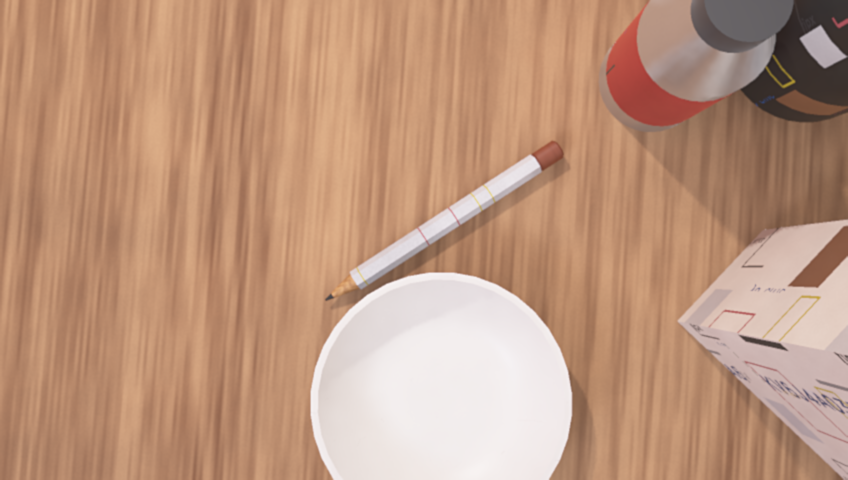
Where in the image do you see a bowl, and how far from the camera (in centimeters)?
(441, 386), 35.2 centimeters

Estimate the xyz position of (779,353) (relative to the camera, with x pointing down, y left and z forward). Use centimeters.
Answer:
(4.0, -12.6, 26.5)

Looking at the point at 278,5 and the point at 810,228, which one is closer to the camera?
the point at 810,228

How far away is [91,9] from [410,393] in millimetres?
240

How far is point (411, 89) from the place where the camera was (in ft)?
1.19

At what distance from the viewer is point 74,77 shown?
362mm

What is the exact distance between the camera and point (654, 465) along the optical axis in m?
0.35

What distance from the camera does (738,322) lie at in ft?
0.97

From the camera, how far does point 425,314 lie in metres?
0.35

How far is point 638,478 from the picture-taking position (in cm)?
35.4

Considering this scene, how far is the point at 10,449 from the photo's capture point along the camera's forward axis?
1.164ft

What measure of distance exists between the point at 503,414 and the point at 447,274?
0.07 m

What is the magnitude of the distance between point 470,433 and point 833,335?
17.2 cm

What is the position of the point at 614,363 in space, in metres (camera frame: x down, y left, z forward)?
(0.059, -0.090, 0.356)

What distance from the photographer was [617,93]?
338 millimetres

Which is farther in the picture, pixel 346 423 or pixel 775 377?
pixel 346 423

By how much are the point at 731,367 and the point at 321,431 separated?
0.19 meters

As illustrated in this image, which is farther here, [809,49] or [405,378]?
[405,378]
